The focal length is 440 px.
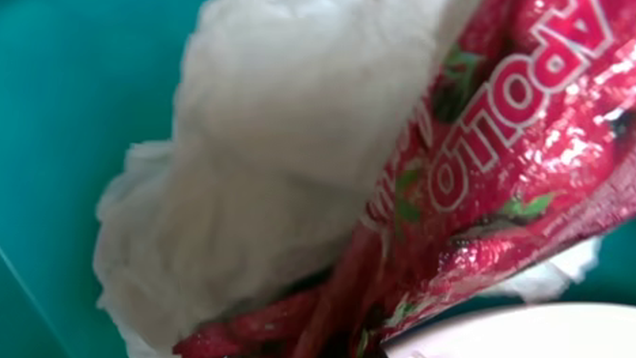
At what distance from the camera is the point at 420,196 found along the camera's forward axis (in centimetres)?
8.7

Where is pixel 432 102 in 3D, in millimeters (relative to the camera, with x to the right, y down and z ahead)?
(22, -15, 84)

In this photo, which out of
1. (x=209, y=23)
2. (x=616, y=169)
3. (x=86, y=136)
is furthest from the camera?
(x=86, y=136)

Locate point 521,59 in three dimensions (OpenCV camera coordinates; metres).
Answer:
(0.036, -0.021, 0.076)

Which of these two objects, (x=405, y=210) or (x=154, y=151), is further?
(x=154, y=151)

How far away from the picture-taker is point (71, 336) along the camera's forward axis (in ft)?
0.413

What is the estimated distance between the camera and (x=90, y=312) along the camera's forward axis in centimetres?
12.5

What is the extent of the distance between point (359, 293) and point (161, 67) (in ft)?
0.250

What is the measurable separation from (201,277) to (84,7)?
0.073m

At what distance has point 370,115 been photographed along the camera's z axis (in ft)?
0.321

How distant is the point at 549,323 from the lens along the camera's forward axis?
10.9cm

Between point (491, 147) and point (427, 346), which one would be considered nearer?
point (491, 147)

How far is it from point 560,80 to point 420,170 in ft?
0.097

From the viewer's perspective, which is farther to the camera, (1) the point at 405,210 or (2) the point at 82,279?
(2) the point at 82,279

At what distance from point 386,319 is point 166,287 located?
5.7 centimetres

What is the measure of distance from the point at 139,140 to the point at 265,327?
2.31 inches

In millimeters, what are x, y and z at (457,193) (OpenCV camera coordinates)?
(27, 3, 83)

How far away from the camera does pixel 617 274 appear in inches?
4.59

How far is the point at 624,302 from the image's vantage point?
0.117m

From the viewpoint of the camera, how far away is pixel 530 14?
75 mm

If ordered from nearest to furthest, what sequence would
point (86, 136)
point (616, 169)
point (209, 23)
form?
point (616, 169) < point (209, 23) < point (86, 136)

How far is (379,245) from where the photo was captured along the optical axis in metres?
0.091

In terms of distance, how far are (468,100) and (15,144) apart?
113 millimetres
